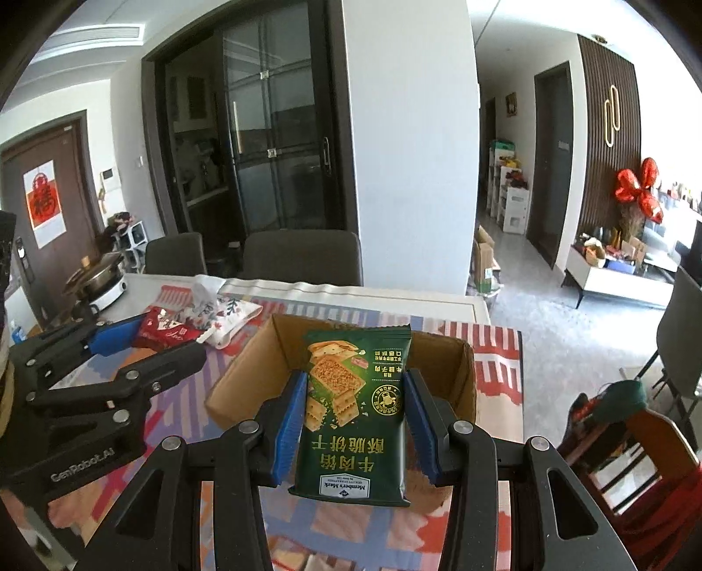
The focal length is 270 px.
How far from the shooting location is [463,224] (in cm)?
124.3

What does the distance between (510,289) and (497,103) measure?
3.650 meters

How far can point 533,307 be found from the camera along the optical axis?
1700 mm

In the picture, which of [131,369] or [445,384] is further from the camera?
[445,384]

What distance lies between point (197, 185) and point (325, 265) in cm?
259.2

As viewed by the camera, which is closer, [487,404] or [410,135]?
[487,404]

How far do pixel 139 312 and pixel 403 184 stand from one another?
3.991 ft

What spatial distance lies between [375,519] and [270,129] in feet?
5.508

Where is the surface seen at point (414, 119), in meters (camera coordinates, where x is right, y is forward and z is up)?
(0.273, 1.006, 0.832)

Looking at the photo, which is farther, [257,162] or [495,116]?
[495,116]

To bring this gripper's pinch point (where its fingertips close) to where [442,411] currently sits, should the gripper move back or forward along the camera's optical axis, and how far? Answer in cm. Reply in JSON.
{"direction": "back", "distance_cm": 4.5}

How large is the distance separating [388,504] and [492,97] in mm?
5219

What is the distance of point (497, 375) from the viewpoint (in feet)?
1.287

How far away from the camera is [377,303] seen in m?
0.595

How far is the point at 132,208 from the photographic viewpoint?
162.6 centimetres

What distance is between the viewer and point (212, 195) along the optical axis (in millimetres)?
2166

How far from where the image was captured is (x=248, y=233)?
1.692 meters

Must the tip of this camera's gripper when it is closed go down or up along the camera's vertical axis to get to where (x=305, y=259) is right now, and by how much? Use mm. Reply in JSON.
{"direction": "up", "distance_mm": 152}

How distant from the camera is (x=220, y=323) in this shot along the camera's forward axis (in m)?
0.488

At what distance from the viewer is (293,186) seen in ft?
4.737

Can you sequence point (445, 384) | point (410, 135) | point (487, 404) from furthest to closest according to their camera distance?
point (410, 135), point (487, 404), point (445, 384)

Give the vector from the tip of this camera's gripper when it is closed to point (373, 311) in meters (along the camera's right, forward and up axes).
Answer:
(0.037, 0.423, 0.018)

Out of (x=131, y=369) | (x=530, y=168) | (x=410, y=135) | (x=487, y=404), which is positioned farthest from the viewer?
(x=530, y=168)

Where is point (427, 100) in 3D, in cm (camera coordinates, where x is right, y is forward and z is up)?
(32.8, 94.0, 90.8)

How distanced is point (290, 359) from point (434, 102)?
122.1 cm

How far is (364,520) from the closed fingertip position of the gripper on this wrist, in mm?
235

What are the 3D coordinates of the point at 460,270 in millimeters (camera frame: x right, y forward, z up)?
(575, 1384, 173)
